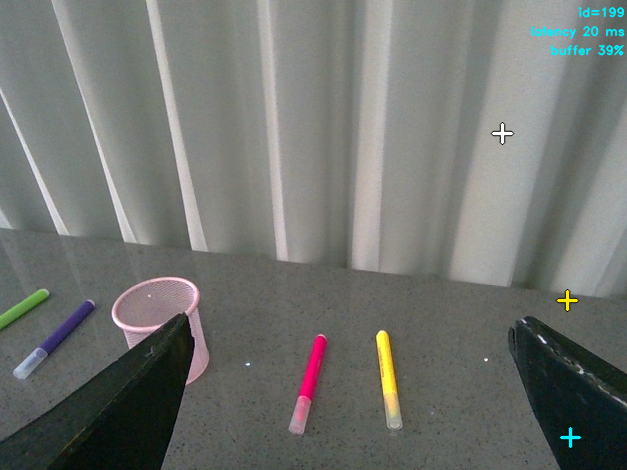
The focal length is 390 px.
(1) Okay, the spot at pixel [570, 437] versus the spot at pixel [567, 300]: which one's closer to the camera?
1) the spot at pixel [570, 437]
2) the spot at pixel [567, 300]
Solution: 1
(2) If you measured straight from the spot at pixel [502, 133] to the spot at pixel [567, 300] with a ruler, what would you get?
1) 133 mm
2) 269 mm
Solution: 2
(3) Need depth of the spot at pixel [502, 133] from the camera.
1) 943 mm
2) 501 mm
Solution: 2
